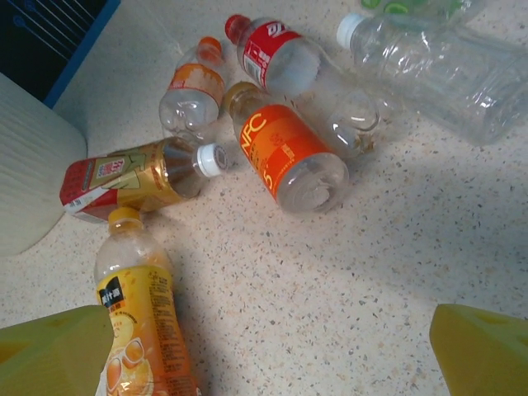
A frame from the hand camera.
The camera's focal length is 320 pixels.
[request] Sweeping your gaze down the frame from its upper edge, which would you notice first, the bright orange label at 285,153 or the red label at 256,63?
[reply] The red label.
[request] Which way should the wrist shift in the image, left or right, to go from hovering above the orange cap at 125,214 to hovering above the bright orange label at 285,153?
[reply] Right.
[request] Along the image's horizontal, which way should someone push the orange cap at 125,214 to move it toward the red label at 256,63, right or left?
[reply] Right.
